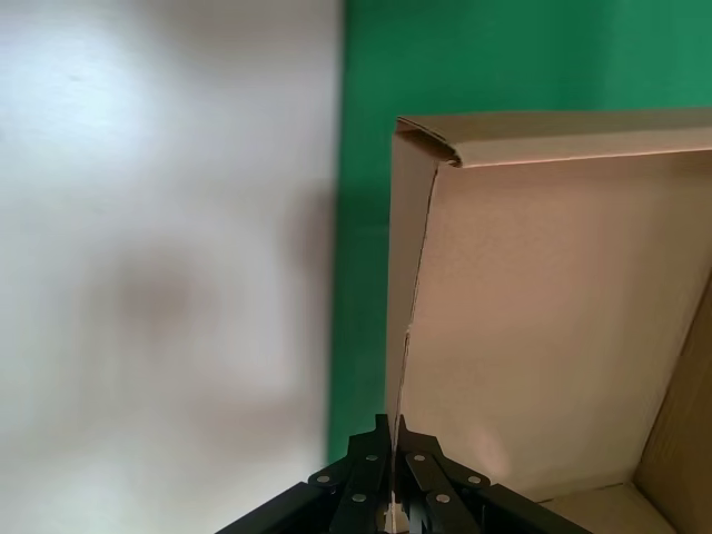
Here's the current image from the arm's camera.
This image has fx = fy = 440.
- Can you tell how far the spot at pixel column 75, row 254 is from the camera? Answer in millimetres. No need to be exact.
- ~200 millimeters
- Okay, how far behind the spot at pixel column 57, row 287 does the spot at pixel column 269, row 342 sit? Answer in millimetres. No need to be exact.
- ~57 millimeters
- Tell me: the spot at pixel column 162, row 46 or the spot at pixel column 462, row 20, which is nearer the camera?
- the spot at pixel column 162, row 46
